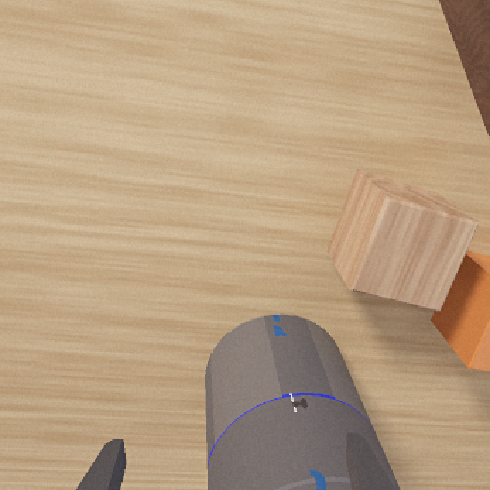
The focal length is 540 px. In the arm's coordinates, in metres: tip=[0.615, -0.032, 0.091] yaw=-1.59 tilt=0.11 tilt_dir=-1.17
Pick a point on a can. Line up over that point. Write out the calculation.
Can: pixel (283, 455)
Spot straight below the gripper: (214, 223)
Offset right in the picture ≈ 0.014 m
Offset up in the picture ≈ -0.036 m
Picture right, in the arm's axes = (cos(yaw), sin(yaw)) = (cos(-1.59), sin(-1.59)) = (-0.019, -1.000)
Picture up, in the arm's axes = (-sin(yaw), cos(yaw)) = (1.000, -0.019)
Move = offset right · picture right + offset up · picture up = 0.014 · (-0.019, -1.000) + (-0.036) · (1.000, -0.019) = (-0.036, -0.013) m
Target = tip + move = (0.615, -0.032) + (-0.036, -0.013) = (0.579, -0.045) m
Distance to move = √((-0.036)² + (-0.013)²) = 0.038 m
Lined up before the move (within 0.02 m)? 0.038 ≥ 0.02, so no
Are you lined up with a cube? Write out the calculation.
Cube: pixel (400, 242)
Spot straight below the gripper: (214, 223)
Offset right in the picture ≈ 0.056 m
Offset up in the picture ≈ 0.002 m
Picture right, in the arm's axes = (cos(yaw), sin(yaw)) = (cos(-1.59), sin(-1.59)) = (-0.019, -1.000)
Picture up, in the arm's axes = (-sin(yaw), cos(yaw)) = (1.000, -0.019)
Move = offset right · picture right + offset up · picture up = 0.056 · (-0.019, -1.000) + 0.002 · (1.000, -0.019) = (0.001, -0.056) m
Target = tip + move = (0.615, -0.032) + (0.001, -0.056) = (0.616, -0.088) m
Distance to move = √(0.001² + (-0.056)²) = 0.056 m
Lined up (within 0.02 m)? 0.056 ≥ 0.02, so no
